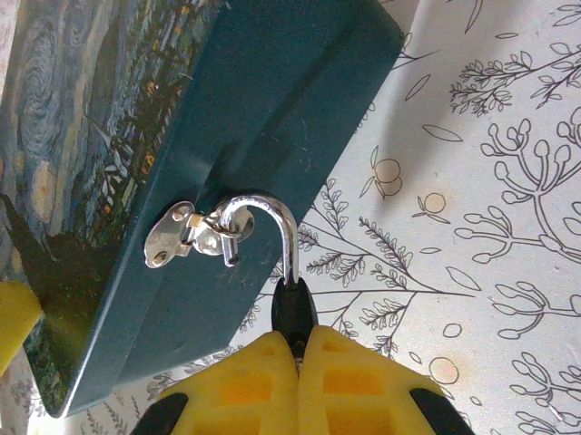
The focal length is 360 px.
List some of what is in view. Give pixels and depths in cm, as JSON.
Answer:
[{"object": "padlock", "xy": [292, 310], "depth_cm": 9.7}, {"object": "box", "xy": [272, 100], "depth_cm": 9.2}]

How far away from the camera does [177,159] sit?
0.268ft

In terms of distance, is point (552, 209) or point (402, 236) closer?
point (552, 209)

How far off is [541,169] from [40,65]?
6.78 inches

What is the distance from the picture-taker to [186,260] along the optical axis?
0.110 meters

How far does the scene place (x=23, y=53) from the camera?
14.1cm

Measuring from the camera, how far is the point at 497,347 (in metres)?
0.105

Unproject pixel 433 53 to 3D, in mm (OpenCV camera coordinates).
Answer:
(47, -55, 118)

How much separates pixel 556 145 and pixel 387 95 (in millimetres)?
55

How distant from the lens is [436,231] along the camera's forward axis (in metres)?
0.117

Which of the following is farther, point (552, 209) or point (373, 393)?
point (552, 209)

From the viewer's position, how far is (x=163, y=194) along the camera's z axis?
85 mm

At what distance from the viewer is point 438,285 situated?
116mm

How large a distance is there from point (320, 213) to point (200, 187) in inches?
2.49

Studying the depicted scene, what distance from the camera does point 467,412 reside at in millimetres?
110

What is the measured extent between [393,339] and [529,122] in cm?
8.1

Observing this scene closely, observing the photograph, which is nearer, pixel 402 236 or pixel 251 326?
pixel 402 236

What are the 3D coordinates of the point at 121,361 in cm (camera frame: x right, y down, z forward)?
(-5.7, 4.8, 11.7)
